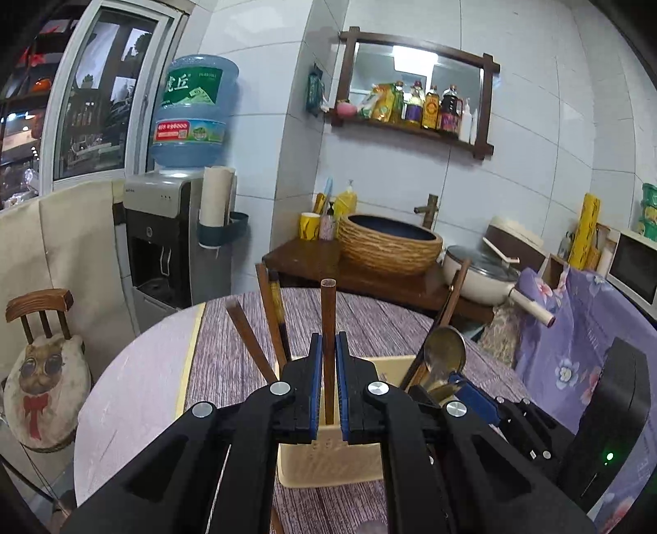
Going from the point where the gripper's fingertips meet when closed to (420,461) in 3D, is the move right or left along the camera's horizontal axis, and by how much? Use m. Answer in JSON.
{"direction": "right", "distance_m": 0.023}

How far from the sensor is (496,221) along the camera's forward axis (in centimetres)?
86.5

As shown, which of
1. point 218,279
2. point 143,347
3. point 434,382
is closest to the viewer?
point 434,382

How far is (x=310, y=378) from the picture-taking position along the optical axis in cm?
8.6

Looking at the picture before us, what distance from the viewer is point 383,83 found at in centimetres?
88.7

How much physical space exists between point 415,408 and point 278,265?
2.548ft

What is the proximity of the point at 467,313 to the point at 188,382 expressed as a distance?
76.0cm

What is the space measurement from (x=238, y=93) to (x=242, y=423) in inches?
38.75

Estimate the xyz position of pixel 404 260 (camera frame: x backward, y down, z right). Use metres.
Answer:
(-0.751, -0.047, 0.230)

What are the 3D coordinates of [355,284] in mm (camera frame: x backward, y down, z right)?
(-761, 25, 79)

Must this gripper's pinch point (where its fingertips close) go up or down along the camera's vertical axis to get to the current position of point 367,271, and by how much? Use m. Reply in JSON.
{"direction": "up", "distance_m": 0.050}

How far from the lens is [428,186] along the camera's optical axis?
1.021 m

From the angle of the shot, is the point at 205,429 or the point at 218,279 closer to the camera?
the point at 205,429

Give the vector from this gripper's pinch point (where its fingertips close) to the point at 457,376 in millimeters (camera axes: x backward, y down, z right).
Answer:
(-40, 45, 102)

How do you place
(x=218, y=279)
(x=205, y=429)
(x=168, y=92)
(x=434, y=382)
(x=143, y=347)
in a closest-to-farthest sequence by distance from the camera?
1. (x=205, y=429)
2. (x=434, y=382)
3. (x=143, y=347)
4. (x=168, y=92)
5. (x=218, y=279)

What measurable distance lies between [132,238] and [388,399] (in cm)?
94.4

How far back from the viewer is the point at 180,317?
43.7cm

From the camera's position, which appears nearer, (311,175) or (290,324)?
(290,324)

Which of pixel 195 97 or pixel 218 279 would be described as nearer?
pixel 195 97

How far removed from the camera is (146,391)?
26.6 centimetres

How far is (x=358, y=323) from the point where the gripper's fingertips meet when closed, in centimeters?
42.3

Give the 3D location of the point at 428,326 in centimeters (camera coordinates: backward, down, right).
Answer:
(-57.0, 12.3, 23.9)

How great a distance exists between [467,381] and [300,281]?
2.354ft

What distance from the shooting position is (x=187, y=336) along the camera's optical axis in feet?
1.303

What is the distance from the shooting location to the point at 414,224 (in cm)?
100.1

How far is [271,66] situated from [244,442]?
97.1cm

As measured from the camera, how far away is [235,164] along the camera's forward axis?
79.0cm
